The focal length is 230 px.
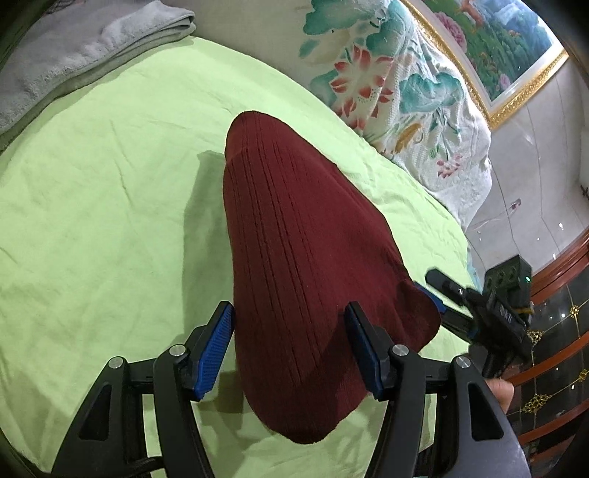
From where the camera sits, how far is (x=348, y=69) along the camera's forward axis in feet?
1.337

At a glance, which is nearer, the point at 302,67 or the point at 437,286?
the point at 437,286

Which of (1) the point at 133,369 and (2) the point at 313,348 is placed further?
(2) the point at 313,348

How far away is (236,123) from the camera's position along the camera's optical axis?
0.635ft

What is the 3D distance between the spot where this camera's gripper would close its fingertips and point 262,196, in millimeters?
70

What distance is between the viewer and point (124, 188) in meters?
0.156

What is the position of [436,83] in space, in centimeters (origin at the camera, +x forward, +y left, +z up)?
(44.9, -44.7, 49.6)

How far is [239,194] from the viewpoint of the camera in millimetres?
150

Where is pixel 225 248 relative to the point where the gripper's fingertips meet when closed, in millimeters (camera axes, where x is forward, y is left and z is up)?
(63, 57, 32)

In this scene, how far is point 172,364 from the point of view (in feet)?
0.208

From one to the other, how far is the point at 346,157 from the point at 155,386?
0.496 meters

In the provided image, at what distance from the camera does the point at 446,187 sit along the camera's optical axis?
748mm

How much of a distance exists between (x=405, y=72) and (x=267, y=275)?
2.086 feet

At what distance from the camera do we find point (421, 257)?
460mm

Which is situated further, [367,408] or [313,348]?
[367,408]

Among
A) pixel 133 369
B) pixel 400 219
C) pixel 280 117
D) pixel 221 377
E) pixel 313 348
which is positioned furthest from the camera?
pixel 400 219

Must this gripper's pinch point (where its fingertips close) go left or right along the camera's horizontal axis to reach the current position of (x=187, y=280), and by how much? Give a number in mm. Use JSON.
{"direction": "left", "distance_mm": 79}

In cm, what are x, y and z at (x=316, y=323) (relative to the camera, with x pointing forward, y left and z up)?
(10.9, -1.3, -3.9)

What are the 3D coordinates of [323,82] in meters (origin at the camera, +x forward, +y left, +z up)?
(0.445, -0.081, 0.397)

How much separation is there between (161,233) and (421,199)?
0.763 meters

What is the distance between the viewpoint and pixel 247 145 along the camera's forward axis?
0.169 meters

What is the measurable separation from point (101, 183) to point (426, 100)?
775mm

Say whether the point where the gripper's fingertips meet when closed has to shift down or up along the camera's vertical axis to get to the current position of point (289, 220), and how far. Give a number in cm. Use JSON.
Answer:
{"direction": "up", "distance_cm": 5.0}

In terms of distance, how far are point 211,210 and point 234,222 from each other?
0.237ft

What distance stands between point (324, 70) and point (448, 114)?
466mm

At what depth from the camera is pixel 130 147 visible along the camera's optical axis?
0.565 feet

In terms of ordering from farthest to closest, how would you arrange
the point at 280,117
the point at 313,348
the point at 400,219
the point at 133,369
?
the point at 400,219
the point at 280,117
the point at 313,348
the point at 133,369
